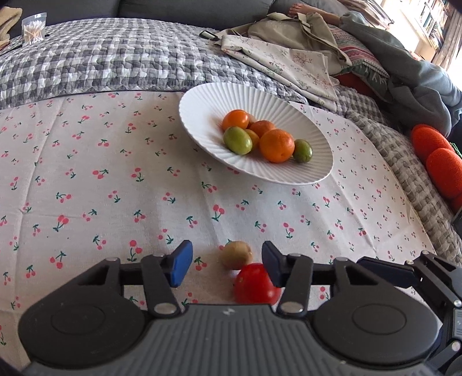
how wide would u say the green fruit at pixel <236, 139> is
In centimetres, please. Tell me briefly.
Edge to edge, the green fruit at pixel <236, 139> spans 4 cm.

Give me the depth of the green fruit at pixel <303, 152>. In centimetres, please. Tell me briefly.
The z-distance from the camera to the green fruit at pixel <303, 152> is 25 cm.

